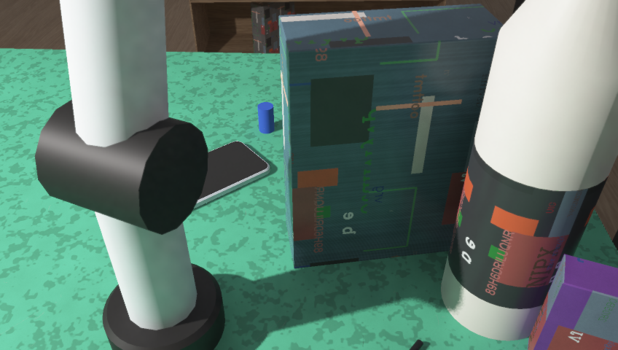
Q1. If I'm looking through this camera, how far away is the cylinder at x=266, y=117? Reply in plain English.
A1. It's roughly 64.6cm from the lens.

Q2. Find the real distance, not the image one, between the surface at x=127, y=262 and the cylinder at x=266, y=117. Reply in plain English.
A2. They're about 32.6cm apart.

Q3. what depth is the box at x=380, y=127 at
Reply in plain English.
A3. The camera is 40.6cm from the box at x=380, y=127.

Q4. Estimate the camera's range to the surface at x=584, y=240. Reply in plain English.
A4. The surface at x=584, y=240 sits about 51.7cm away.

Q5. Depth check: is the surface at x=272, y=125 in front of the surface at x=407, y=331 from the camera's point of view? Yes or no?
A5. no

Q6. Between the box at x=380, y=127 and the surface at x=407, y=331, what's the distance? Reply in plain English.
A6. Around 16.7cm.

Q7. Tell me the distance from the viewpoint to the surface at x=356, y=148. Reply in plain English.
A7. Approximately 41.5cm.

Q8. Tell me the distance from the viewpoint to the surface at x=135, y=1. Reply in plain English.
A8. Roughly 27.1cm.

